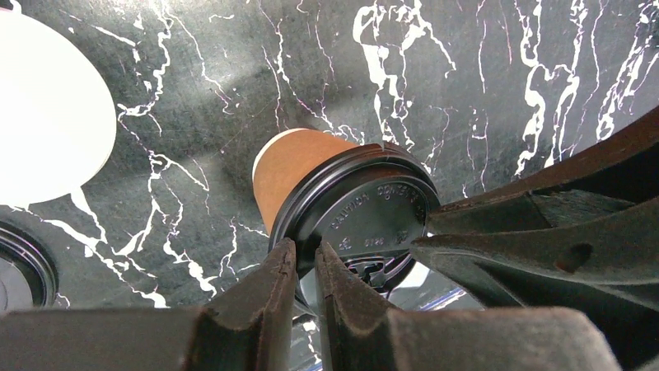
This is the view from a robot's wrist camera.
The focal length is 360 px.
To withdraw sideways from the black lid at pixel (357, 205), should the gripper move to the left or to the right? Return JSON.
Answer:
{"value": "left"}
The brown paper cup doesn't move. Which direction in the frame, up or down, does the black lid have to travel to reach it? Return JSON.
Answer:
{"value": "up"}
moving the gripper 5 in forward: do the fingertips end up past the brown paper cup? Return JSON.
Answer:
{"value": true}
